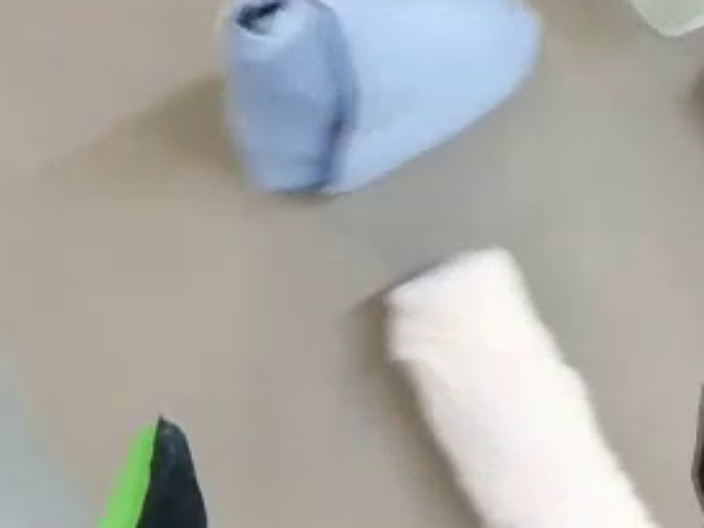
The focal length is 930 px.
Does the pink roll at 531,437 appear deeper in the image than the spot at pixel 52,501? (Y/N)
N
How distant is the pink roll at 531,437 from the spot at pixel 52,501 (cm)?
Approx. 103.1 centimeters
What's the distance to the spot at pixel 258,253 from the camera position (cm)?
Approx. 51.4 centimeters
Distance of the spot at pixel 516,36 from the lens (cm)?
Approx. 51.2 centimeters
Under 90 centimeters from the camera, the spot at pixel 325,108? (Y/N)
Y
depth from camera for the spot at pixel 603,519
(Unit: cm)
Approx. 46.2 centimeters
